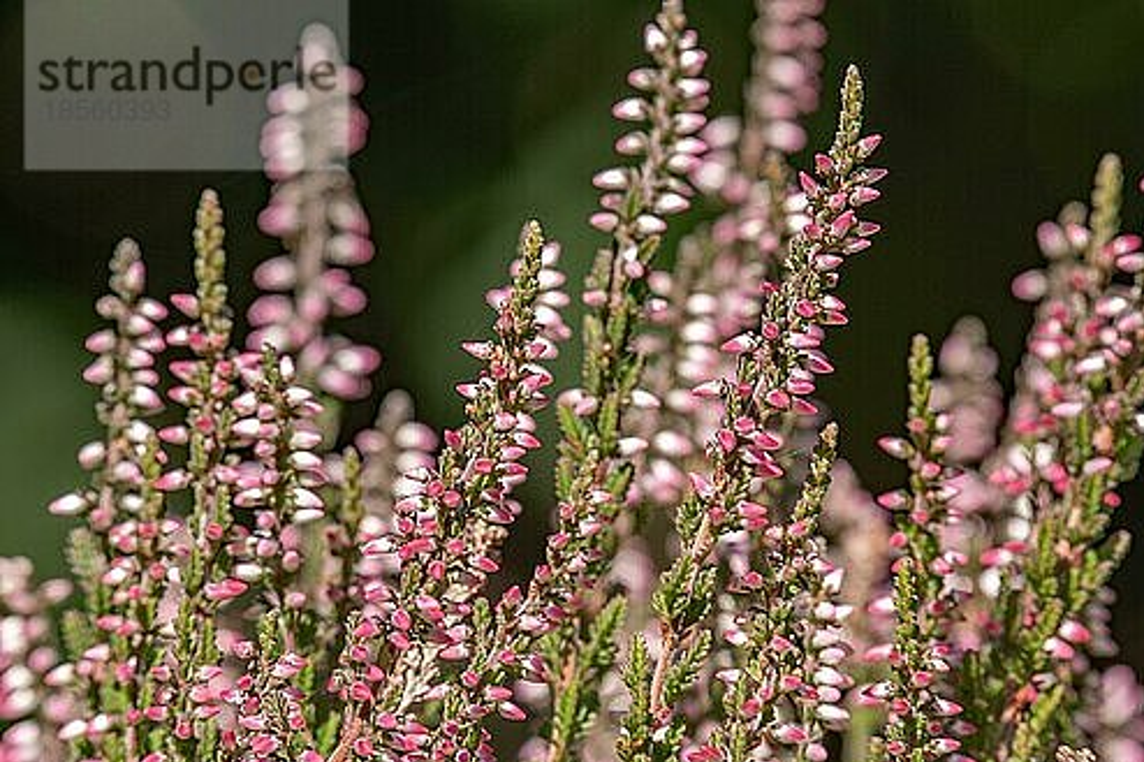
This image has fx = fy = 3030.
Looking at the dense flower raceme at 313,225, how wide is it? Approximately 2.1cm.
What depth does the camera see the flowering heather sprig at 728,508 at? Approximately 42.8cm.
